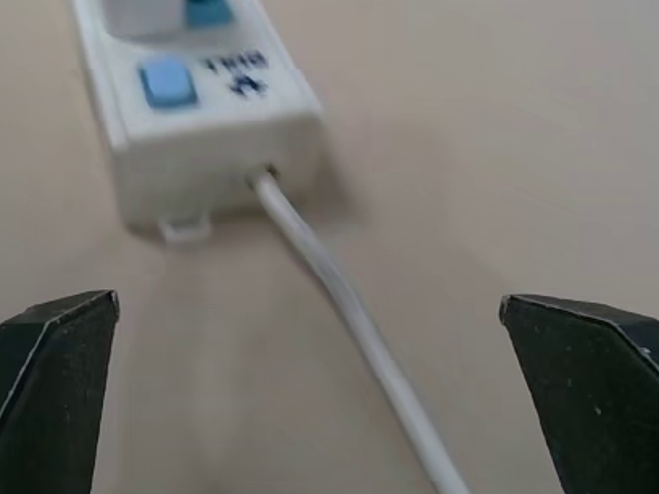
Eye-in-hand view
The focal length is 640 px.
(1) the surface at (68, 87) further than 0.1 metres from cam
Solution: yes
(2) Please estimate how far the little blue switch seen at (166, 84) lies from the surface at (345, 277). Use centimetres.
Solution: ~7 centimetres
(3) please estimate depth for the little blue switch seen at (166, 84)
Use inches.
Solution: 7 inches or so.
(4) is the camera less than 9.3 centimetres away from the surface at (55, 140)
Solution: no
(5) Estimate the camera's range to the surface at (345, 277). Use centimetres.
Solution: The depth is 18 centimetres.
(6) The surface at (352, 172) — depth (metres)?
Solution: About 0.22 metres.
